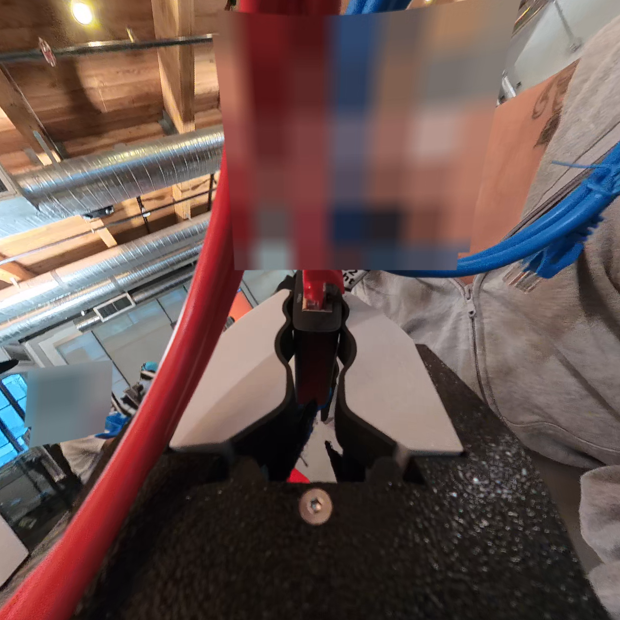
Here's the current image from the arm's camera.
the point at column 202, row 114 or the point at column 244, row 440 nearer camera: point at column 244, row 440
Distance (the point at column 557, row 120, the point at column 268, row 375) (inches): 10
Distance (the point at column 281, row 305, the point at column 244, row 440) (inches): 2
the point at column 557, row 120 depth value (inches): 8
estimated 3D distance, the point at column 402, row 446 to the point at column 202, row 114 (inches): 166
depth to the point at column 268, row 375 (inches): 3
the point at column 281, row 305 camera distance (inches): 4
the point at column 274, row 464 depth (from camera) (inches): 3
